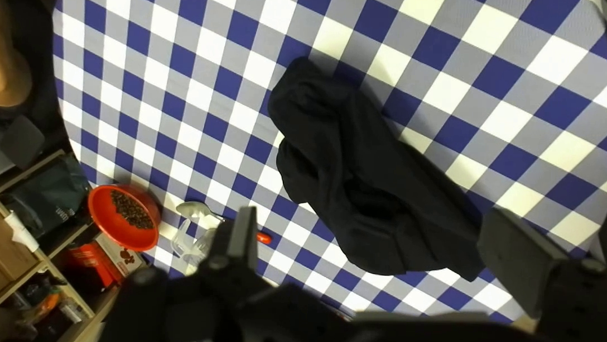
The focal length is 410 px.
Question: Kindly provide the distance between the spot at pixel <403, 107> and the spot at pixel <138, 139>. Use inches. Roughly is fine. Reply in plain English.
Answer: The segment joining the spot at pixel <403, 107> and the spot at pixel <138, 139> has a length of 19 inches.

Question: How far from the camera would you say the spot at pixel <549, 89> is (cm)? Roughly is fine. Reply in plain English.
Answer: From the viewpoint of this photo, the spot at pixel <549, 89> is 48 centimeters away.

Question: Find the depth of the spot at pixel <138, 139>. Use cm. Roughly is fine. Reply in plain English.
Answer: Along the camera's viewing axis, the spot at pixel <138, 139> is 75 centimeters out.

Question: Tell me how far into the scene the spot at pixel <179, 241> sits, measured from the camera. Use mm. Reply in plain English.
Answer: From the lens, the spot at pixel <179, 241> is about 835 millimeters away.

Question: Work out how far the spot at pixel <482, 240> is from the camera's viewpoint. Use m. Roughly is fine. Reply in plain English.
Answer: The camera is separated from the spot at pixel <482, 240> by 0.16 meters.

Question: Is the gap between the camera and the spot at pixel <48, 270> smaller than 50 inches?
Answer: no

